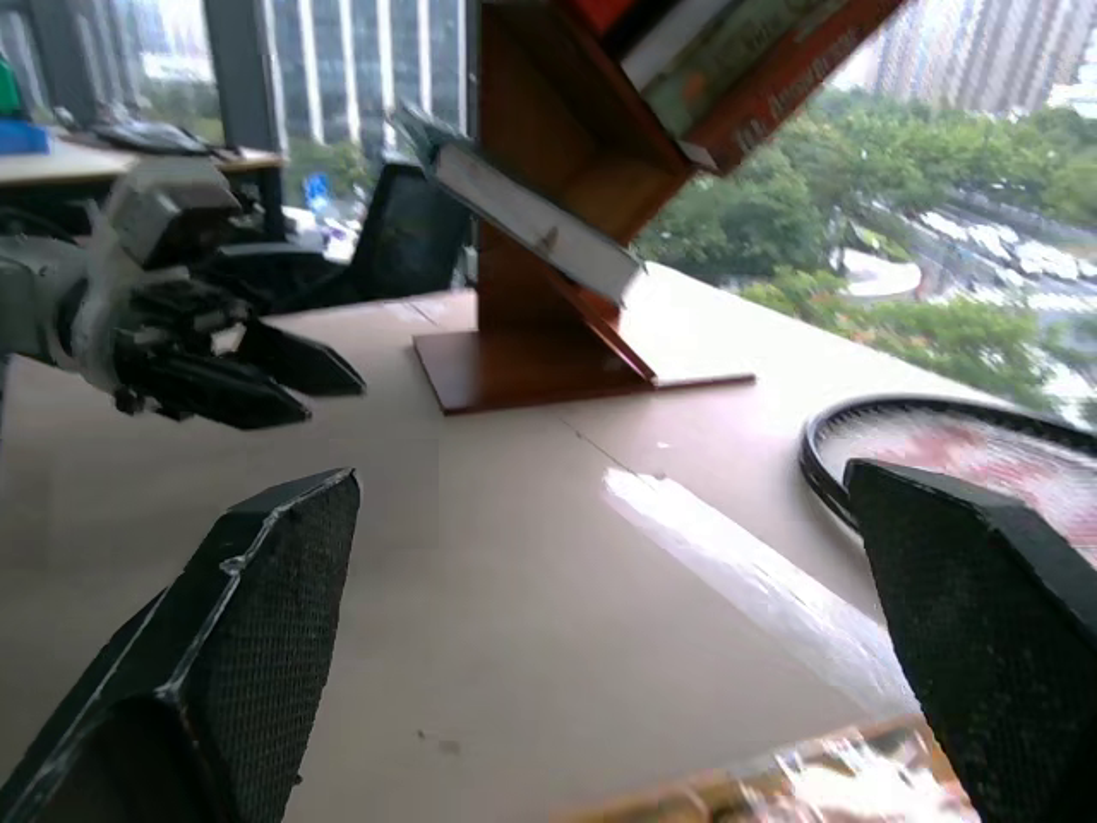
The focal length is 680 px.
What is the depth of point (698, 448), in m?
0.500
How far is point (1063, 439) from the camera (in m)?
0.499
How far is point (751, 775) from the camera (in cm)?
23.5
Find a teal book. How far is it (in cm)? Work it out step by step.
Position in the image: (516, 198)
Endpoints: (496, 225), (524, 186)
Size in the image = √((524 - 496)² + (225 - 186)²) = 48 px
Real size ≈ 3.3 cm
Depth = focal length · real size / size in the image = 680 · 3.3 / 48 = 46.8 cm
